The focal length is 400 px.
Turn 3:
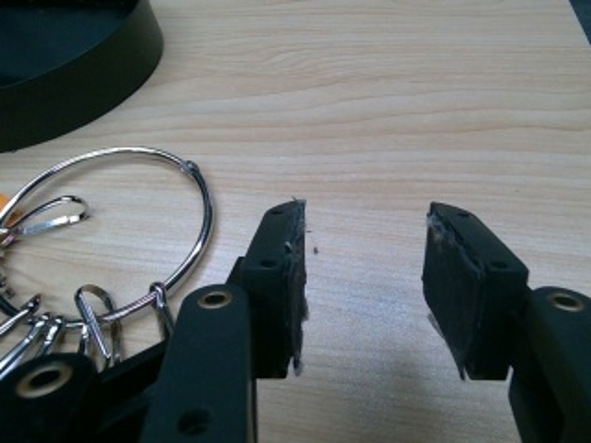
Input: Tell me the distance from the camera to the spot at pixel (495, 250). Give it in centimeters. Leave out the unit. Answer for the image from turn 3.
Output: 7.6
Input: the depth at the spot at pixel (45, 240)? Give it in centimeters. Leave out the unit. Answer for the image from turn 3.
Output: 16.9
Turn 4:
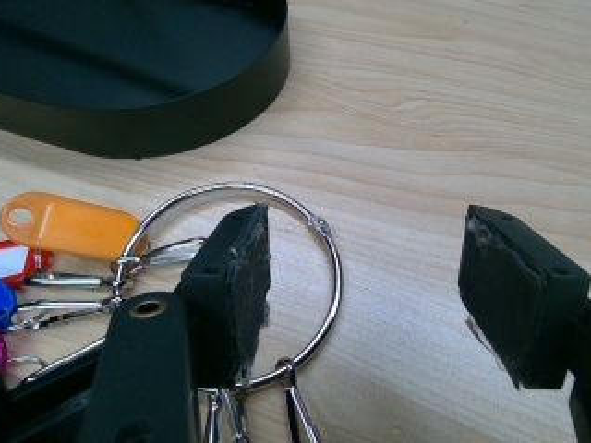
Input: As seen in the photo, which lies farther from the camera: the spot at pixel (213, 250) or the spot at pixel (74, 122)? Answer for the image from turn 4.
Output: spot at pixel (74, 122)
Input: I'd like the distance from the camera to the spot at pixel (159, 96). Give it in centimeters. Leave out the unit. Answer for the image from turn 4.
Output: 22.0
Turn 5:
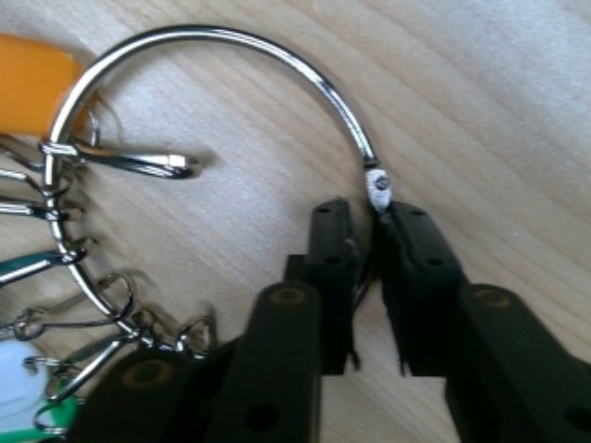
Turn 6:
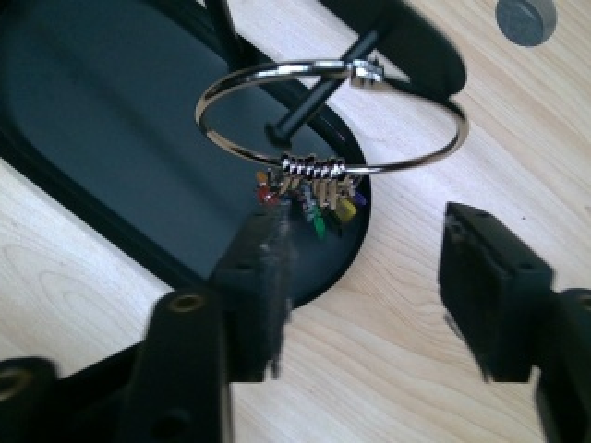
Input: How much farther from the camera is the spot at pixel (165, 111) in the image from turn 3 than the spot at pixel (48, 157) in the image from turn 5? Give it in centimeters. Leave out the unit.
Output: 11.1
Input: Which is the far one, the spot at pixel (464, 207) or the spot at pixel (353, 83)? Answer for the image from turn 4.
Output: spot at pixel (353, 83)
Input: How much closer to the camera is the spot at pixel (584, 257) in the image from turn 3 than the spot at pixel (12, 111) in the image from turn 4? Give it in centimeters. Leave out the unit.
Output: 6.1
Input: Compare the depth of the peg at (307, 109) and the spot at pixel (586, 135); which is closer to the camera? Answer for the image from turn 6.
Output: peg at (307, 109)
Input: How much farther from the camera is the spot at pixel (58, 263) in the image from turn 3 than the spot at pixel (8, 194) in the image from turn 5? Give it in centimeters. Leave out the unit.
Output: 4.8
